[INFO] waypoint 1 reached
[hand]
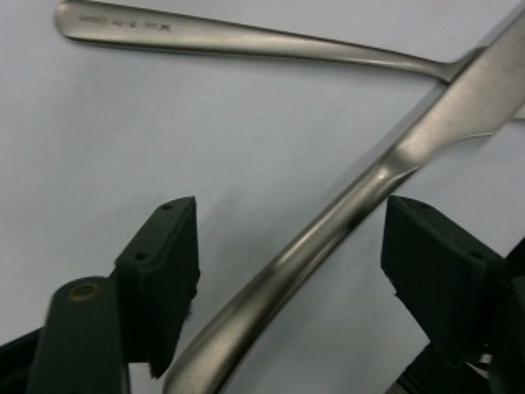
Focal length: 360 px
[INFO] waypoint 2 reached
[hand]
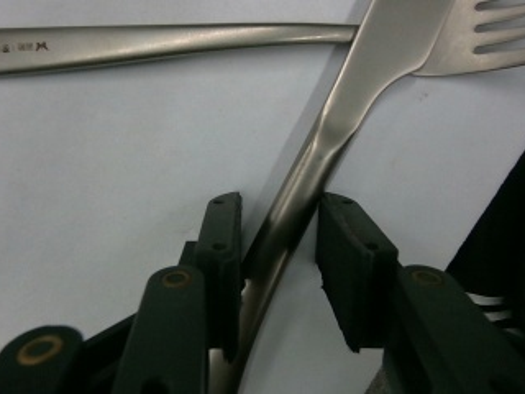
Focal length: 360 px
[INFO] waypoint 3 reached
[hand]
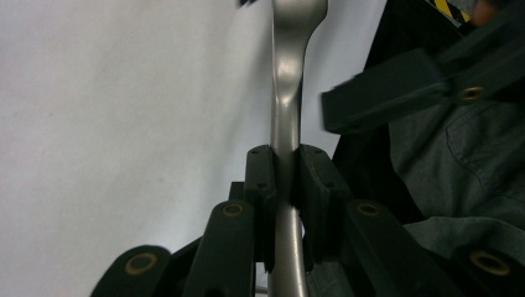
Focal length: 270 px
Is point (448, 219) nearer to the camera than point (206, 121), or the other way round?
point (206, 121)

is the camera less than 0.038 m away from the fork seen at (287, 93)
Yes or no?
no

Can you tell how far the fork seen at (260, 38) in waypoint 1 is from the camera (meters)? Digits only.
0.117

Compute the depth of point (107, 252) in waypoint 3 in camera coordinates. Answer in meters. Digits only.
0.132

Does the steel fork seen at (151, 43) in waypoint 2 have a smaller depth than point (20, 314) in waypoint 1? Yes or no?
yes

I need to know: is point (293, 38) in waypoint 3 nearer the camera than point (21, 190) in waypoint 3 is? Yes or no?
yes

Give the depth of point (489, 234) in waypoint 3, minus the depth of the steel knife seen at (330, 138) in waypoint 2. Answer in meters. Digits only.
0.112

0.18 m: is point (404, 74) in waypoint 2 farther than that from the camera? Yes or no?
no

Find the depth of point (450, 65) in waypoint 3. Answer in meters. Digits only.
0.091

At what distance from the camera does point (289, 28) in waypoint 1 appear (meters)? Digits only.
0.118

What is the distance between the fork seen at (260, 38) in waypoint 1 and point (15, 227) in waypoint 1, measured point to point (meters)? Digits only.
0.104

